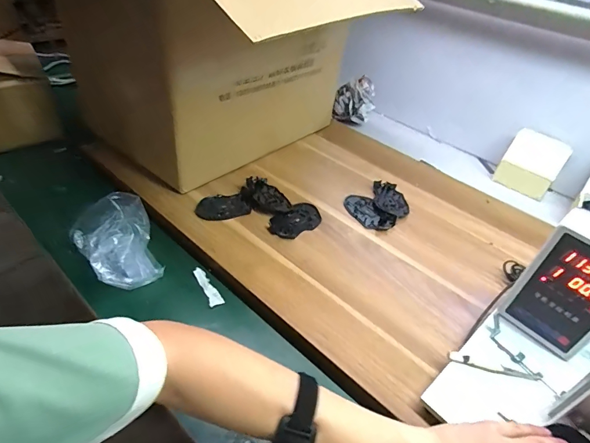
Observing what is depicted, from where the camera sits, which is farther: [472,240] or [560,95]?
[560,95]

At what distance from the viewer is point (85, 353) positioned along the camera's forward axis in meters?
0.287

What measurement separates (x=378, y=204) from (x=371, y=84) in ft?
1.601

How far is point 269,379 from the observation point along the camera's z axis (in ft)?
1.145

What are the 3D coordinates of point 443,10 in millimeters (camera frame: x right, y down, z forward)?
(366, -520, 928)

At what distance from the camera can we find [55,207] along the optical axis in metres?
0.732

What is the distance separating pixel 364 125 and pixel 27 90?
83.7cm

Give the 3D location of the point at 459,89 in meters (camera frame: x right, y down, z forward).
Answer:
(0.475, -0.380, 1.085)

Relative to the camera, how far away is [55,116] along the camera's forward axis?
31.87 inches

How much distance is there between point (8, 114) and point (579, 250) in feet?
3.298

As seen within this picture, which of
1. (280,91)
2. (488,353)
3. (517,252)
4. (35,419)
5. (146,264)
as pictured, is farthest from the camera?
(280,91)

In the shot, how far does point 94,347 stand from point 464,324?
49.6 centimetres

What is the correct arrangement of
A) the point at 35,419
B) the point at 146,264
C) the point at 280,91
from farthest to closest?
the point at 280,91 → the point at 146,264 → the point at 35,419

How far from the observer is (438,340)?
1.794ft

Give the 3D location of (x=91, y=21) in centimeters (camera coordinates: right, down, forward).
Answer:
(-45.1, -44.3, 83.3)

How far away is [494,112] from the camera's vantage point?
1091 millimetres

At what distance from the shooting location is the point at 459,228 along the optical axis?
76.2 centimetres

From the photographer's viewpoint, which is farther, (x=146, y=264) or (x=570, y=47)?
(x=570, y=47)

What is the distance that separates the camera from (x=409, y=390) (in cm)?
48.4

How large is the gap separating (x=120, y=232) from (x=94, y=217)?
2.01 inches

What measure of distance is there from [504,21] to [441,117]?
293 mm

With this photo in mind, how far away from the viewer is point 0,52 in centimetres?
76.0

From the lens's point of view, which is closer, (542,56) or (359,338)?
(359,338)
